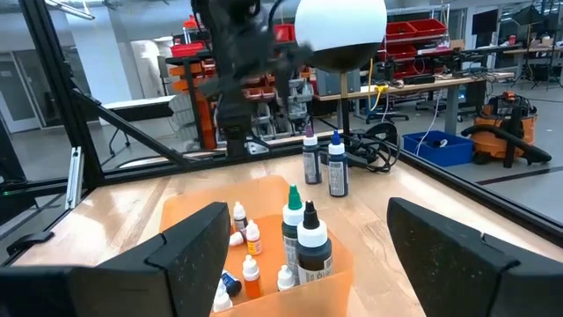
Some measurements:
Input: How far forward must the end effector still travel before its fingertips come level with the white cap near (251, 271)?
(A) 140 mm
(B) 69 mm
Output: A
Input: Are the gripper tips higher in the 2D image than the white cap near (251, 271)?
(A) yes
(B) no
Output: A
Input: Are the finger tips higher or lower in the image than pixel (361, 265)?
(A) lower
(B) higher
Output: B
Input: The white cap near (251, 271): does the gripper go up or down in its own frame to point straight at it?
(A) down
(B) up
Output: A
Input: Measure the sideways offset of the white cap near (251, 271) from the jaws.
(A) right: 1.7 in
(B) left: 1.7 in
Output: B
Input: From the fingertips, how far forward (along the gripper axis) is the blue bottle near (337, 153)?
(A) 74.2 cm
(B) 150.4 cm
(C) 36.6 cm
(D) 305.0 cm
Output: C
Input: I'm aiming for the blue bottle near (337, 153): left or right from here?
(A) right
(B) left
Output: A
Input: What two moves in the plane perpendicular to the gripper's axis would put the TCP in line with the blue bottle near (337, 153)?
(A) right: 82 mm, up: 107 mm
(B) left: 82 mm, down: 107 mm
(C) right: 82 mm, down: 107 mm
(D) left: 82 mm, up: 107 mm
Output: C
